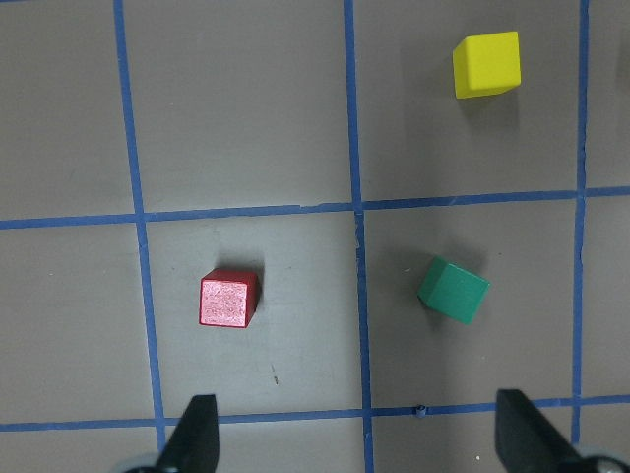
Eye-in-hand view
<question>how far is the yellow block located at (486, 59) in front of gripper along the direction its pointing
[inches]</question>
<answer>11.8 inches</answer>
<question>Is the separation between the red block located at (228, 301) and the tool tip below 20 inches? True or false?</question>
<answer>true</answer>
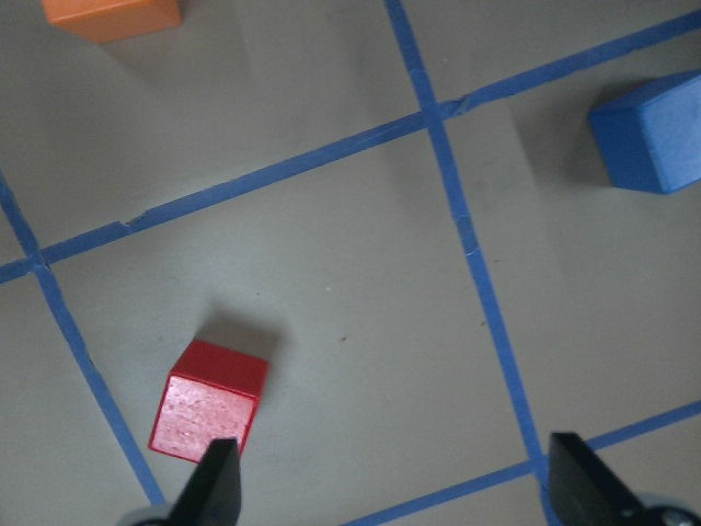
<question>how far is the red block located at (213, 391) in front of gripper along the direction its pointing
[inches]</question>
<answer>4.3 inches</answer>
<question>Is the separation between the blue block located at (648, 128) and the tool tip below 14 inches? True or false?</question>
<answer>true</answer>
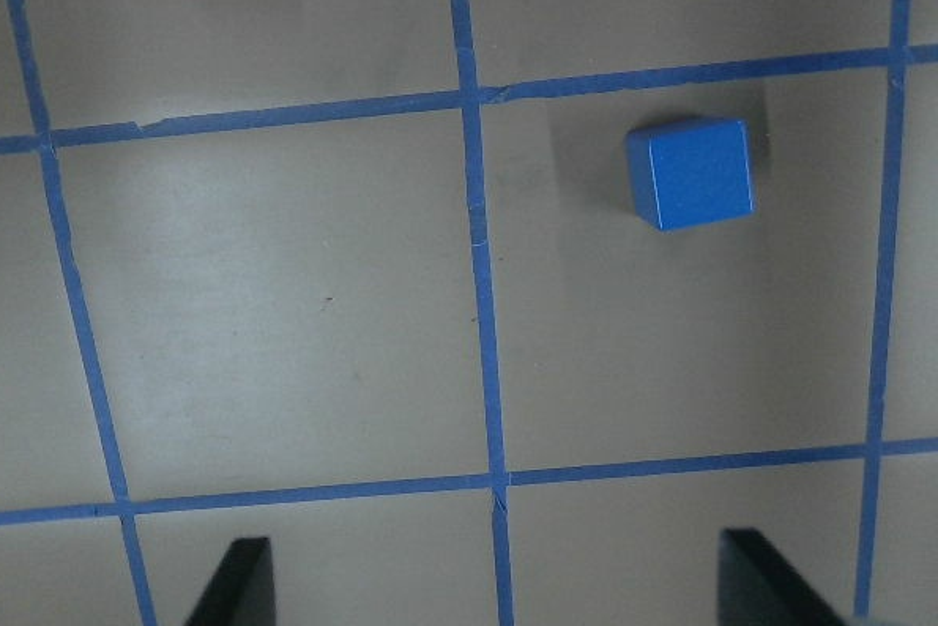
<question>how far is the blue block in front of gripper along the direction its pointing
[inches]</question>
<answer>8.8 inches</answer>
